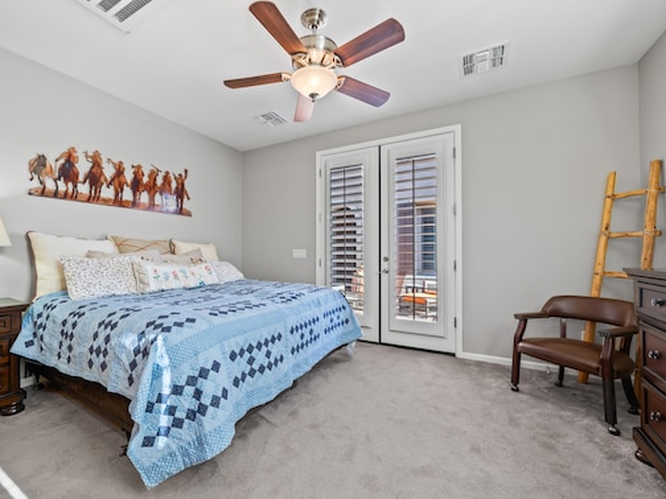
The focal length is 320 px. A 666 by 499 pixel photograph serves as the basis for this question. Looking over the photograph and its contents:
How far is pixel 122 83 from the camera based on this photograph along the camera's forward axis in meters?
2.91

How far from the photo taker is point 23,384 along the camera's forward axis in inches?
93.8

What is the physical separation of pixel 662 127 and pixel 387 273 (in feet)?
8.18

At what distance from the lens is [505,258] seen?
10.7ft

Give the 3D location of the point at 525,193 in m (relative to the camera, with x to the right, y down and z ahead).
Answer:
(1.84, -0.54, 3.18)

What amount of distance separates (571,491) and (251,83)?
113 inches

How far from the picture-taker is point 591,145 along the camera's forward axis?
9.65 feet

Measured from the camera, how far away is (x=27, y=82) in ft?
8.26

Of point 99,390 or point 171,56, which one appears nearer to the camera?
point 99,390

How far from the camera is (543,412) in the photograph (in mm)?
2243

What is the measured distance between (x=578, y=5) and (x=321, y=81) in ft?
5.69

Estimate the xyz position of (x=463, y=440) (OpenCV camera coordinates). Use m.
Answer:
(0.75, 1.12, 1.90)

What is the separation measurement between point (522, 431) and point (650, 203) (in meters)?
1.96

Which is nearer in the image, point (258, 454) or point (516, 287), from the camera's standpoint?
point (258, 454)

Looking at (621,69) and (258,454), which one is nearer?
(258,454)

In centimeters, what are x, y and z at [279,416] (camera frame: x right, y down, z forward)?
(-36, 111, 208)

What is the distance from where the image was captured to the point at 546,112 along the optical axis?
10.2ft

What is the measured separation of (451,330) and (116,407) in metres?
3.03

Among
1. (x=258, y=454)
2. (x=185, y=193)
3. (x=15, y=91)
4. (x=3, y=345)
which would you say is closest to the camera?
(x=258, y=454)

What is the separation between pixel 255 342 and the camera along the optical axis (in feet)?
6.28

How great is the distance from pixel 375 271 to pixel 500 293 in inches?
51.1

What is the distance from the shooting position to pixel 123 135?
10.6 feet

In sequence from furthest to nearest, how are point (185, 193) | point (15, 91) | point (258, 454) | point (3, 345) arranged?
point (185, 193) > point (15, 91) > point (3, 345) > point (258, 454)
